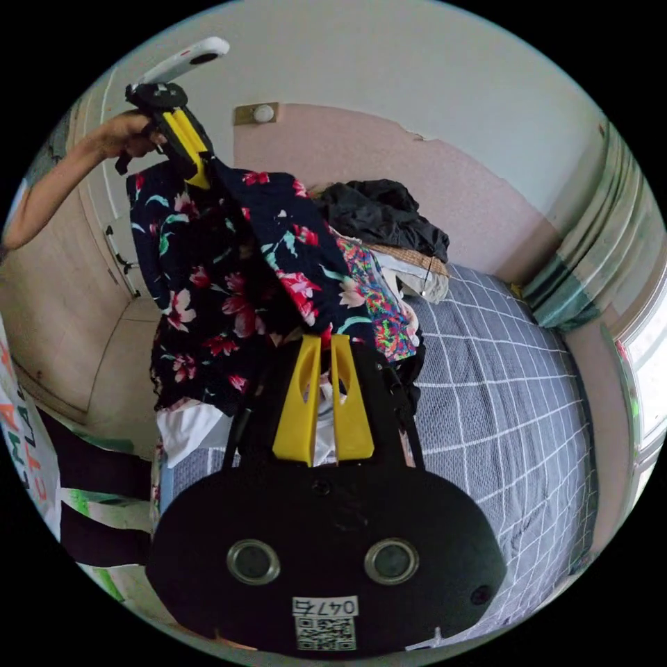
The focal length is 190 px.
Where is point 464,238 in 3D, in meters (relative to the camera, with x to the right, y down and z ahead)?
(0.618, -0.479, 0.752)

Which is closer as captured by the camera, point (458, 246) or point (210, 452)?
point (210, 452)

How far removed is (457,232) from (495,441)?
33.88 inches

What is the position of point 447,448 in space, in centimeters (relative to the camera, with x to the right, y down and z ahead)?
(26.6, 26.5, 38.0)

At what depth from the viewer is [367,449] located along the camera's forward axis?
2.37 inches

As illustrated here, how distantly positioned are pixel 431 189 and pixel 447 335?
0.583 metres

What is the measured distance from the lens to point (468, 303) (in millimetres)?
702

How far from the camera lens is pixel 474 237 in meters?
0.737

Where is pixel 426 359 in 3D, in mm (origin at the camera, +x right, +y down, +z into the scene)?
(253, 60, 511)

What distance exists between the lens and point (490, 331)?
637 mm

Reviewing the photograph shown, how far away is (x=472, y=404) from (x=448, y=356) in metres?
0.158

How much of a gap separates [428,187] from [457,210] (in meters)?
0.177

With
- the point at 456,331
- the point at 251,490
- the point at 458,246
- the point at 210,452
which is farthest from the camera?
the point at 458,246

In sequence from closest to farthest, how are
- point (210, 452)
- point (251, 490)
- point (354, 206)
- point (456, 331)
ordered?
point (251, 490)
point (210, 452)
point (354, 206)
point (456, 331)

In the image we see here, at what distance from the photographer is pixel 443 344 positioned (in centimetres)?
55.4

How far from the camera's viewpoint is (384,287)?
394mm

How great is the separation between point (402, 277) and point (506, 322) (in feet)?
2.035

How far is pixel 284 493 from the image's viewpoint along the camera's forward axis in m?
0.042

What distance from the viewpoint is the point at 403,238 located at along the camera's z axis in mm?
473

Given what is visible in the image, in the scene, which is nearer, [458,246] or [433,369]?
[433,369]

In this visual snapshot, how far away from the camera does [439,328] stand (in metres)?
0.586

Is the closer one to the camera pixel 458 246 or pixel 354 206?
pixel 354 206

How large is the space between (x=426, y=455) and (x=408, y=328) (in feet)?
0.924
